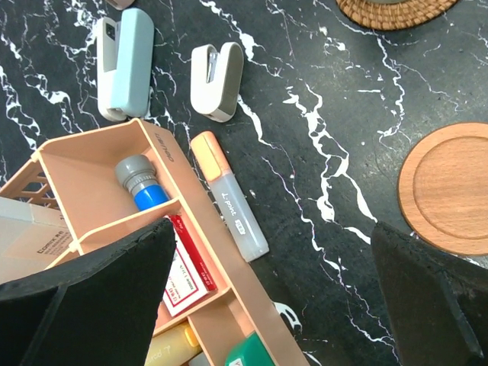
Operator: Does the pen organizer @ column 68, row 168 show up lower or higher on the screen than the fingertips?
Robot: In the picture, the pen organizer @ column 68, row 168 appears higher than the fingertips.
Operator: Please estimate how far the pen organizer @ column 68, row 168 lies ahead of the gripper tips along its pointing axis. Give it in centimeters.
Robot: About 9.4 cm, forward only.
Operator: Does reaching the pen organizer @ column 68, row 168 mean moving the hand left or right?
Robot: Confirmed: left.
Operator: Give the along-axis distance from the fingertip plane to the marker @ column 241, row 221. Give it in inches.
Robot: Roughly 2.6 in ahead of the tips.
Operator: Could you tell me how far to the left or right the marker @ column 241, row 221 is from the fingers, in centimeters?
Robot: About 2.6 cm to the left.
